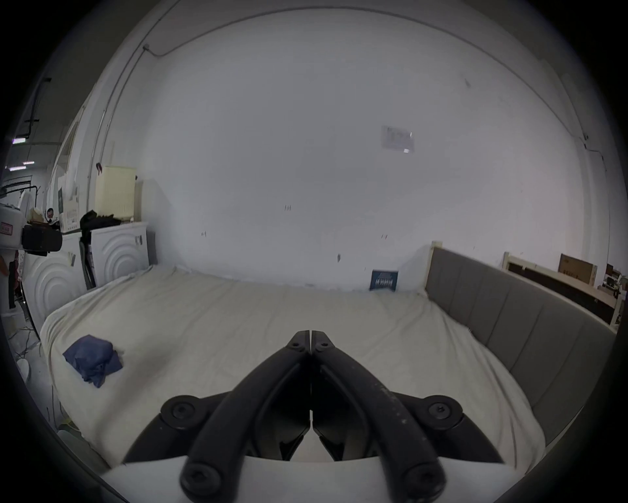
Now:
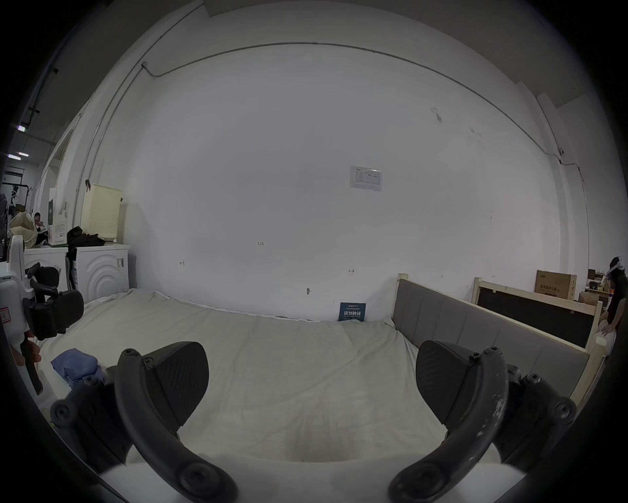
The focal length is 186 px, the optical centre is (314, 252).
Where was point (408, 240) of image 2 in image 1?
[441, 207]
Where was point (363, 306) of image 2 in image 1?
[395, 274]
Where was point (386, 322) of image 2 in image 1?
[419, 292]
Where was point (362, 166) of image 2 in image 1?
[393, 127]
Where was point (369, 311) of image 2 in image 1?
[401, 280]
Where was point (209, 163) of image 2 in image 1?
[228, 129]
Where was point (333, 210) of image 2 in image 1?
[365, 172]
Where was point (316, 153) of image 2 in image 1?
[343, 114]
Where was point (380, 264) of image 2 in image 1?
[414, 231]
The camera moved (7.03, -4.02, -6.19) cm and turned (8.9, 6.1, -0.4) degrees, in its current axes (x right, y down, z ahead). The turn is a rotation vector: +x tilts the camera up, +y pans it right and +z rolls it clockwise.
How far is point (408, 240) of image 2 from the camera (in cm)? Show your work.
Same point in image 1: (441, 207)
Lens distortion: too large to triangulate
Depth: about 119.7 cm
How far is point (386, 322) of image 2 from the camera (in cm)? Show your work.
Same point in image 1: (419, 292)
Lens distortion: too large to triangulate
Depth: about 109.5 cm
